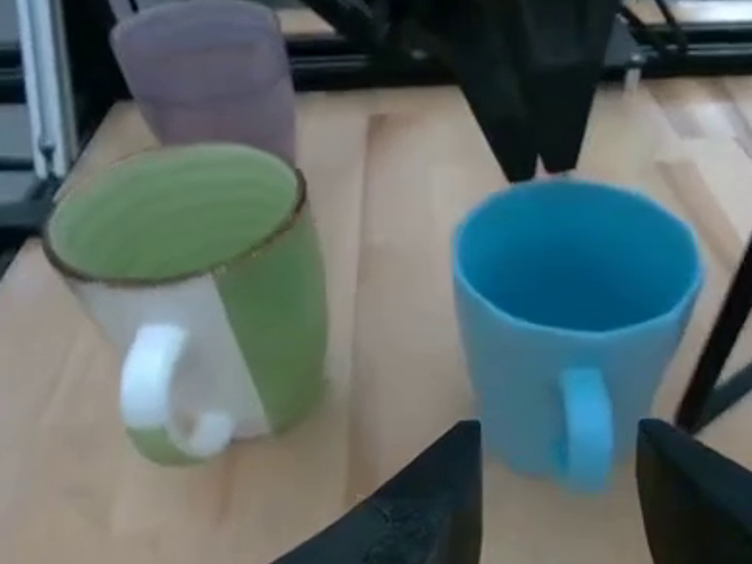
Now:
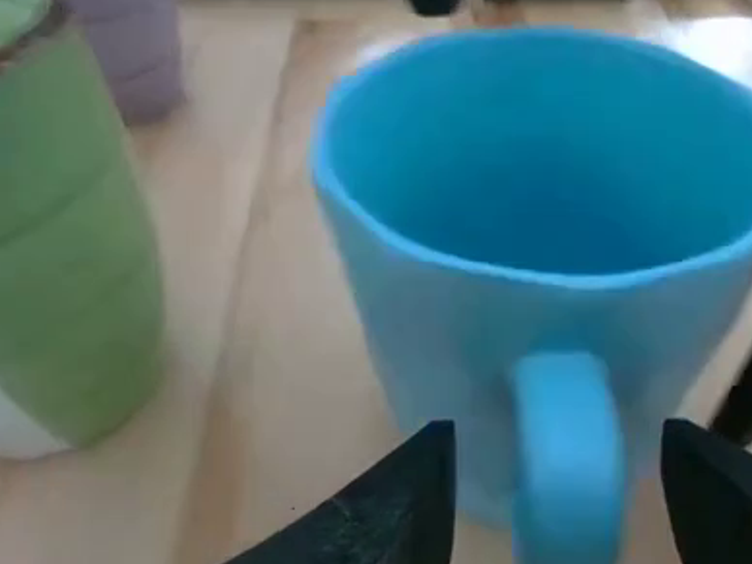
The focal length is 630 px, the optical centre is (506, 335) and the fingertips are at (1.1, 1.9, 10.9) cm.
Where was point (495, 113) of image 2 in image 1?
[540, 228]
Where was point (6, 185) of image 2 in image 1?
[282, 288]
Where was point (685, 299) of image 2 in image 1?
[642, 342]
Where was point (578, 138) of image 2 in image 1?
[589, 241]
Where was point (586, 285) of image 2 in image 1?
[591, 337]
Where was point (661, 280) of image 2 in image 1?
[630, 333]
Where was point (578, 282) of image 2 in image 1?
[587, 335]
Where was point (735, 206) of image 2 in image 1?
[670, 286]
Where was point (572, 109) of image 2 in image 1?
[586, 224]
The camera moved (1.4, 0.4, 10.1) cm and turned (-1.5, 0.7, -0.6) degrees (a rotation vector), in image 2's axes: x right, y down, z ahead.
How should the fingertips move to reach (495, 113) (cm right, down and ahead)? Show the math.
In image 1: (540, 228)
Lens distortion: small
Without the rotation = (540, 228) rotated by (1.5, -0.7, 0.6) degrees = (534, 211)
Shift in y = 211 - 113 = 98 px
Pixels from centre = 211 - 335 = -124 px
Depth = (focal length × move down - pixels from centre × move ahead) / shift = (630 × 0.4 - (-124) × 10.1) / 98 = (252 - (-1252.4)) / 98 = 1504.4 / 98 = 15.4 cm
Right of the camera = (x - centre x) × depth / focal length = (495 - 506) × 15.4 / 630 = -0.3 cm
Down from the camera = (y - centre y) × depth / focal length = (113 - 335) × 15.4 / 630 = -5.4 cm
From the fingertips = (right, down, depth) - fingertips = (-0.3, -5.4, 15.4) - (1.1, 1.9, 10.9) = (-1.4, -7.3, 4.5) cm
Would the fingertips close on that exact spot? no
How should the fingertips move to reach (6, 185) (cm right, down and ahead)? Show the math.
In image 1: (282, 288)
Lens distortion: small
Without the rotation = (282, 288) rotated by (1.5, -0.7, 0.6) degrees = (273, 269)
Shift in x = 273 - 6 = 267 px
Pixels from centre = 273 - 506 = -233 px
Depth = (focal length × move right - pixels from centre × move ahead) / shift = (630 × 1.4 - (-233) × 10.1) / 267 = (882 - (-2353.3)) / 267 = 3235.3 / 267 = 12.1 cm
Right of the camera = (x - centre x) × depth / focal length = (6 - 506) × 12.1 / 630 = -9.6 cm
Down from the camera = (y - centre y) × depth / focal length = (185 - 335) × 12.1 / 630 = -2.9 cm
From the fingertips = (right, down, depth) - fingertips = (-9.6, -2.9, 12.1) - (1.1, 1.9, 10.9) = (-10.7, -4.8, 1.2) cm
Would the fingertips close on that exact spot? no
